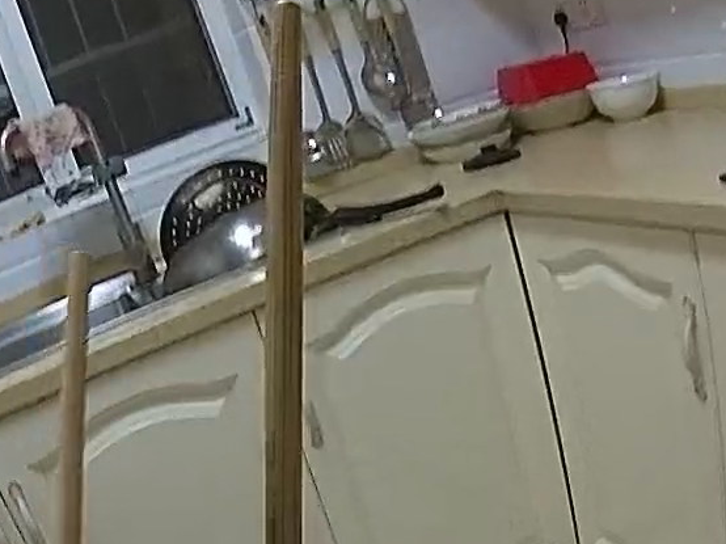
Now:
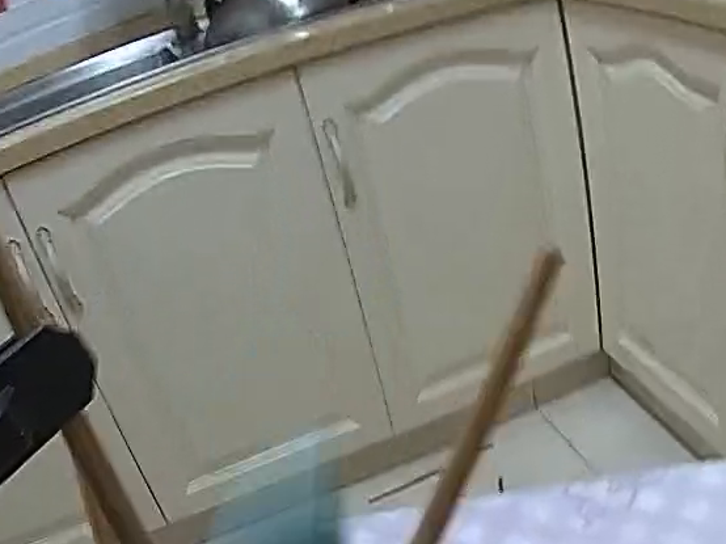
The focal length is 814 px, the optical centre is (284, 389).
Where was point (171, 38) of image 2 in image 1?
[129, 283]
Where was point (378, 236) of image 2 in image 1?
[347, 472]
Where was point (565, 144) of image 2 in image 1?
[524, 358]
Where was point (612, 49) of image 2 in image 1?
[563, 258]
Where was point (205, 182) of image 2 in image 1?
[172, 432]
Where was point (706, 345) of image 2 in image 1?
[684, 537]
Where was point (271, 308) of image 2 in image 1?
out of view
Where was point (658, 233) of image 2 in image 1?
[625, 435]
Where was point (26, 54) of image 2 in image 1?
out of view
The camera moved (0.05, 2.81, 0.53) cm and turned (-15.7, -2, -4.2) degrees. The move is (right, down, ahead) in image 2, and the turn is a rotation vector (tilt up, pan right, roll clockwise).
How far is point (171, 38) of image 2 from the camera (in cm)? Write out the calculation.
In image 1: (129, 283)
Lens distortion: too large to triangulate
Depth by eye ~ 140.2 cm
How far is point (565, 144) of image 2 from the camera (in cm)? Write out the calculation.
In image 1: (524, 358)
Lens distortion: too large to triangulate
Depth by eye ~ 120.3 cm
